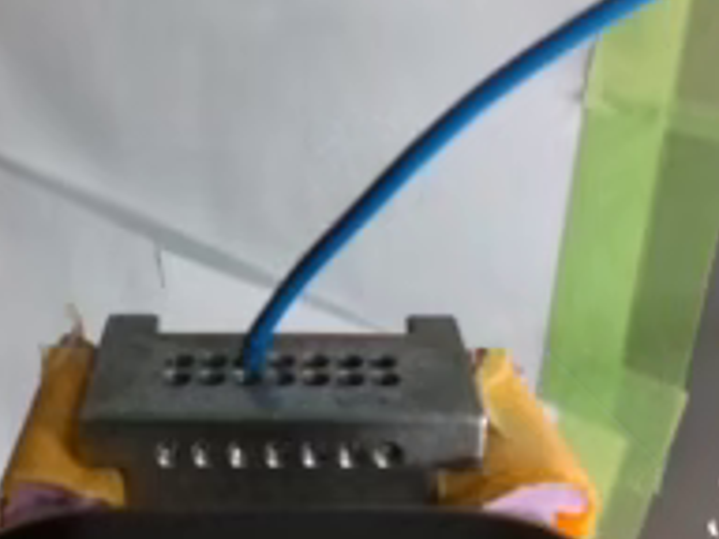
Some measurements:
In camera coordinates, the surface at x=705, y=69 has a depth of 366 millimeters.
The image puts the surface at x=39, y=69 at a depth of 513 millimeters.
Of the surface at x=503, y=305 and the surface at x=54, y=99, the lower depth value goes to the surface at x=503, y=305.
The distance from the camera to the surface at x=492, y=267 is 430 millimeters.
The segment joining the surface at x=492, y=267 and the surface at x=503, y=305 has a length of 15 millimeters.
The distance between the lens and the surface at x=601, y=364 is 424 millimeters.
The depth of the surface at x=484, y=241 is 427 millimeters.
